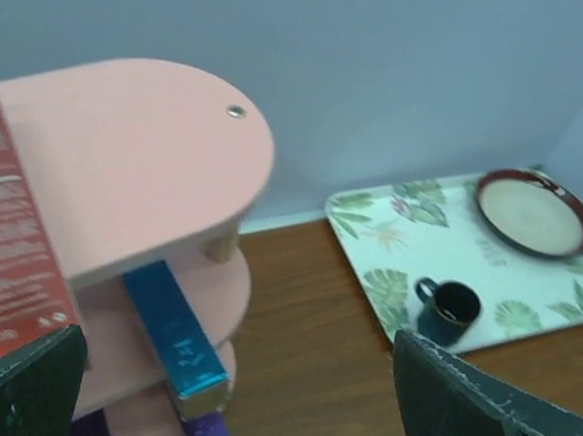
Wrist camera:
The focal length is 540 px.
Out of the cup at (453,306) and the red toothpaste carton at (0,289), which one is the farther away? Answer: Probably the cup.
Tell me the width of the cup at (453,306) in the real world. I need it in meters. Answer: Somewhere near 0.072 meters.
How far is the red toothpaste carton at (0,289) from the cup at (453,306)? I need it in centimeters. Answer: Best guess: 58.8 centimeters.
